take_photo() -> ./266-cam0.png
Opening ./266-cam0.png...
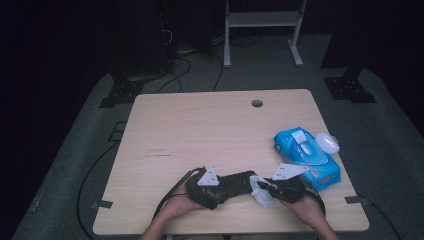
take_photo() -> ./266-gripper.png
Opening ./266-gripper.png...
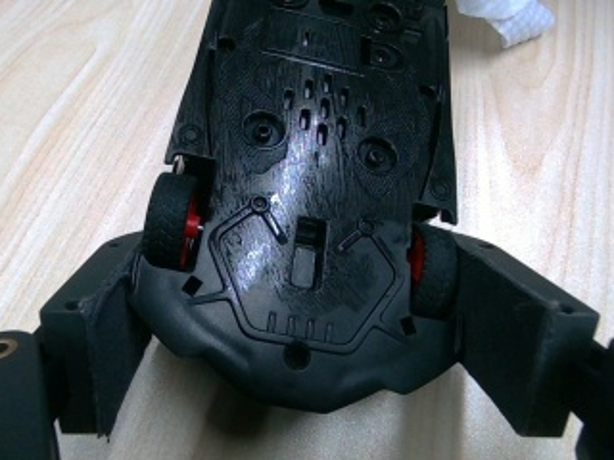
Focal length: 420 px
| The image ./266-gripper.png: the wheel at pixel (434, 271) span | 0.018 meters |
